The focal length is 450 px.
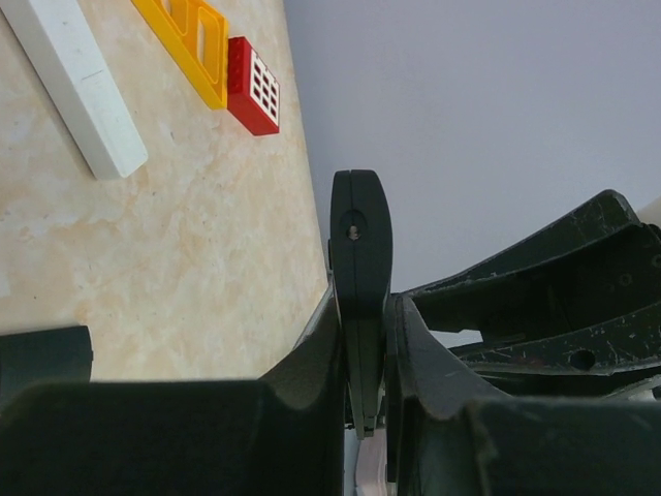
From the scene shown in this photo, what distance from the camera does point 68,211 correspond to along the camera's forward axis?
28.2cm

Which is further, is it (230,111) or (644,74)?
(644,74)

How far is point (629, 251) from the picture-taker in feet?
0.582

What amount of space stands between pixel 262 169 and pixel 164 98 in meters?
0.196

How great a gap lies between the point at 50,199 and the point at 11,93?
5.8cm

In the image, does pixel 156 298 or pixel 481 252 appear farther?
pixel 481 252

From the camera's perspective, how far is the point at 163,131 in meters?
0.379

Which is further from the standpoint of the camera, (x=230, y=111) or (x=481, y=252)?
(x=481, y=252)

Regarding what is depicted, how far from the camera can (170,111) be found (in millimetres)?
389

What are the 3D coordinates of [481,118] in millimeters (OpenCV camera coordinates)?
(253, -217, 724)

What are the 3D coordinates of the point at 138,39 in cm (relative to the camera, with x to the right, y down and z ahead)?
(-14.5, -15.9, 35.4)

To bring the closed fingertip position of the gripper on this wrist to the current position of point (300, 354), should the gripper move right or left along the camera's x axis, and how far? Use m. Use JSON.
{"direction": "left", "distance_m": 0.021}

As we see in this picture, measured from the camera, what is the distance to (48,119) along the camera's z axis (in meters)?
0.273

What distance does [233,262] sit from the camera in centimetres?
47.9

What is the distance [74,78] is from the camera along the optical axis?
26.6cm

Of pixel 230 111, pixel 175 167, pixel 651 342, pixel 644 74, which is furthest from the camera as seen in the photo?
pixel 644 74

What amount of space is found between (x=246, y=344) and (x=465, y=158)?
487 mm

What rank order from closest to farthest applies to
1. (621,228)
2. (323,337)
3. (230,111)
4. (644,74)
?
(323,337) < (621,228) < (230,111) < (644,74)

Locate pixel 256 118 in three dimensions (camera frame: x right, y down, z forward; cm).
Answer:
(-8.1, -14.5, 50.9)

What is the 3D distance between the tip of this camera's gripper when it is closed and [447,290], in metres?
0.054

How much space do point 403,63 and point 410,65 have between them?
12mm

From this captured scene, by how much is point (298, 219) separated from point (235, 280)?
0.231 m

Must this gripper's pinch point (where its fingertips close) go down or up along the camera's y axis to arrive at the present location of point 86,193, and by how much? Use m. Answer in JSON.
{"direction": "up", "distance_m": 0.054}

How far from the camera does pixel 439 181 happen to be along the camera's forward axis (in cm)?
77.4

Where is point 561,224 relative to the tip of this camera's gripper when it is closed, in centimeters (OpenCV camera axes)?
(8.9, -3.0, 4.2)

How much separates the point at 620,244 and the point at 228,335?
1.213 ft

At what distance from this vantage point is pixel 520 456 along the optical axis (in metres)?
0.037
